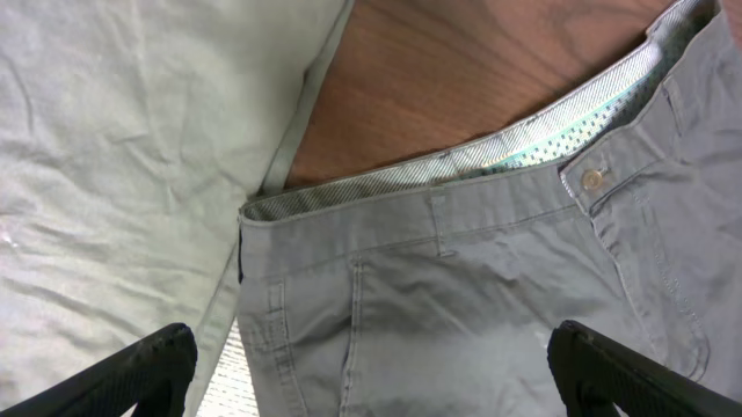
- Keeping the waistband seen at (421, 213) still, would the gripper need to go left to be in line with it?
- No
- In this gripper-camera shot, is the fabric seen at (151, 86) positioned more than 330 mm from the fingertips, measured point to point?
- No
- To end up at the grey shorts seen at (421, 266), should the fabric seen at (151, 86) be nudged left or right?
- Right
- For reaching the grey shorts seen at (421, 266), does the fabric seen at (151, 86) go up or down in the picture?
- Down
